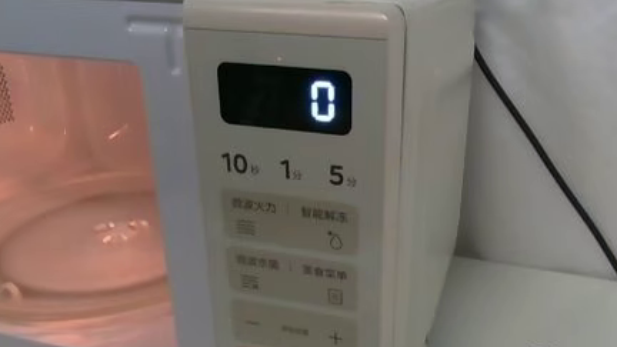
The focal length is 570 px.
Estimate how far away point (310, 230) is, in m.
0.225
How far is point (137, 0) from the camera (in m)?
0.209
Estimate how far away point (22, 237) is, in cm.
43.6
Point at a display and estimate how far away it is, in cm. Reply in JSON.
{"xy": [284, 99], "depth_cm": 20.7}
